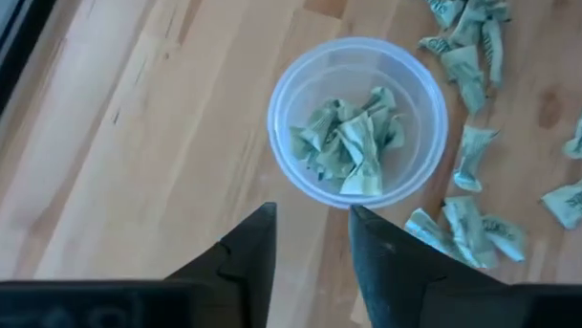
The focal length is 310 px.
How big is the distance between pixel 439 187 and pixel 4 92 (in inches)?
16.07

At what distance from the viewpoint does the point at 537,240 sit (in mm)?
251

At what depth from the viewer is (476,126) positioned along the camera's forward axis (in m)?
0.268

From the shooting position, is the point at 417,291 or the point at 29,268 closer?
the point at 417,291

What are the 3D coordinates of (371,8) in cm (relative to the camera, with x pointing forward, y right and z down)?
(29.1, 7.5, -14.6)

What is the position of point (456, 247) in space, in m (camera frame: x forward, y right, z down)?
(0.244, 0.131, 0.066)

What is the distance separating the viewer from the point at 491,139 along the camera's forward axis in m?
0.266

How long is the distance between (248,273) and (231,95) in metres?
0.240

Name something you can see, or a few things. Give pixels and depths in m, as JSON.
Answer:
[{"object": "cup", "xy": [287, 83], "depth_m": 0.193}]

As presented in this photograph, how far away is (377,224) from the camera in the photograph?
8.9 cm

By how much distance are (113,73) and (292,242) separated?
0.231 meters

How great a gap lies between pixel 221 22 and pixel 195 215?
7.21 inches

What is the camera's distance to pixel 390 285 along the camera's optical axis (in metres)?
0.073

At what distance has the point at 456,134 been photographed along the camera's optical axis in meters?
0.268

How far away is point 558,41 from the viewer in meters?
0.277

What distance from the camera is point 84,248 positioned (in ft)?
0.873

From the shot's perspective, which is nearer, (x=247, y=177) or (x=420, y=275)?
(x=420, y=275)

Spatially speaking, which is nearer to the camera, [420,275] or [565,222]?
[420,275]
